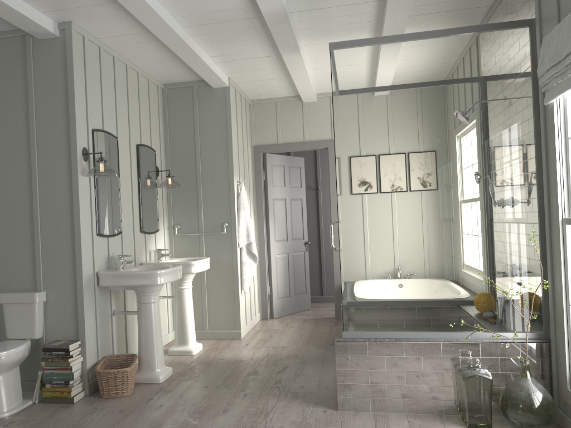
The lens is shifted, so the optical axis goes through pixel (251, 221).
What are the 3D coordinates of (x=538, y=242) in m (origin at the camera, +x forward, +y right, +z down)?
(2.93, 1.71, 0.12)

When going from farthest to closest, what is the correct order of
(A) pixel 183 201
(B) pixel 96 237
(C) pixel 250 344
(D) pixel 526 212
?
(A) pixel 183 201 > (C) pixel 250 344 > (B) pixel 96 237 > (D) pixel 526 212

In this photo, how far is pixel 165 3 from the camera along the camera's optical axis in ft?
11.2

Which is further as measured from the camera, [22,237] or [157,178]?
[157,178]

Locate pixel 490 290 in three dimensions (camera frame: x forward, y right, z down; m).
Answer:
(2.99, 1.45, 0.41)

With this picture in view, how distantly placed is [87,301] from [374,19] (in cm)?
311

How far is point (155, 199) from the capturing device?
5023 millimetres

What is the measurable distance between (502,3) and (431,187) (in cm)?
155

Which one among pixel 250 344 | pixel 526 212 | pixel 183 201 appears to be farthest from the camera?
pixel 183 201

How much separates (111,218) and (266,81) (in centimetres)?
242

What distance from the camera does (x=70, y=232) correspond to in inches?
145

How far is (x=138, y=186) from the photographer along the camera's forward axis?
466 centimetres

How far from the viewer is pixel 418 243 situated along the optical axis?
3.07 metres

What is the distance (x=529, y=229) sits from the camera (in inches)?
116

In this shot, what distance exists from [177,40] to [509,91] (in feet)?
7.90

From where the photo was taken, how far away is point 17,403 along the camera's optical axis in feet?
11.4

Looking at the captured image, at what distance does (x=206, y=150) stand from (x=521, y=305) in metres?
3.39

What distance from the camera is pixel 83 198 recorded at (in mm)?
3729

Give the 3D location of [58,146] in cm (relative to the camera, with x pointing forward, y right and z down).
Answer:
(370, -145, -57)

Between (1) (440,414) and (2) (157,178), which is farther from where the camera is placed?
(2) (157,178)

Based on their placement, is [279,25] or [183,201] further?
[183,201]

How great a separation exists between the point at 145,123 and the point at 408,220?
114 inches

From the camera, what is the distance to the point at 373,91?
3.13 metres
